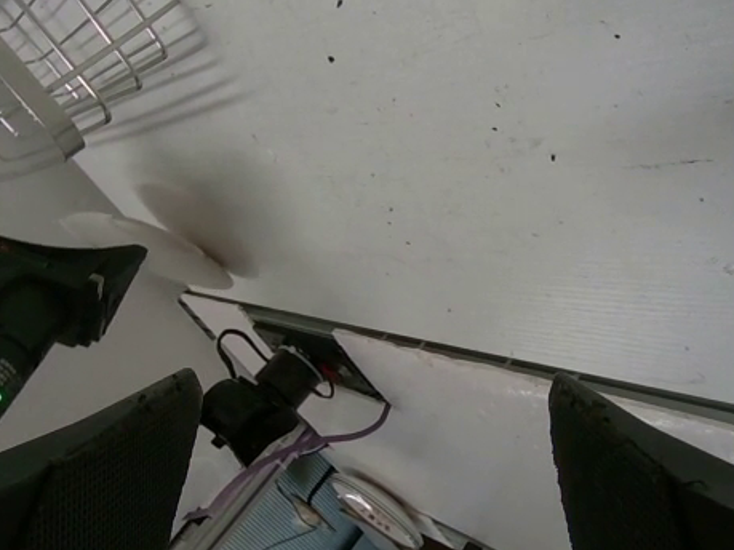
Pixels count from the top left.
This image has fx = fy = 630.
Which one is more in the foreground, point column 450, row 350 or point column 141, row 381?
Point column 450, row 350

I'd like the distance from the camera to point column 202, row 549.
972 millimeters

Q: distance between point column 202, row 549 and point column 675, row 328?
881 millimeters

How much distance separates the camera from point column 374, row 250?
458 millimeters

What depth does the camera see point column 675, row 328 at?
309 millimeters

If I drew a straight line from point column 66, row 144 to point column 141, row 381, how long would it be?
683 millimeters

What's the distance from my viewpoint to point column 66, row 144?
344 millimeters

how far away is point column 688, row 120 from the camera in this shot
226 millimeters

